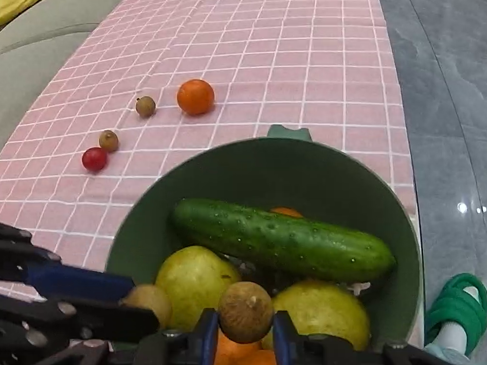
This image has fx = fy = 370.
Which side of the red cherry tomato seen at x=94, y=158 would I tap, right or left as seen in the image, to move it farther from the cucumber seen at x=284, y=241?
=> right
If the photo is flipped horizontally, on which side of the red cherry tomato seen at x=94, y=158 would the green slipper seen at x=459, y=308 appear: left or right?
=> left
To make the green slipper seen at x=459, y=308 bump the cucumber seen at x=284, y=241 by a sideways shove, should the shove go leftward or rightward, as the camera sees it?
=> leftward
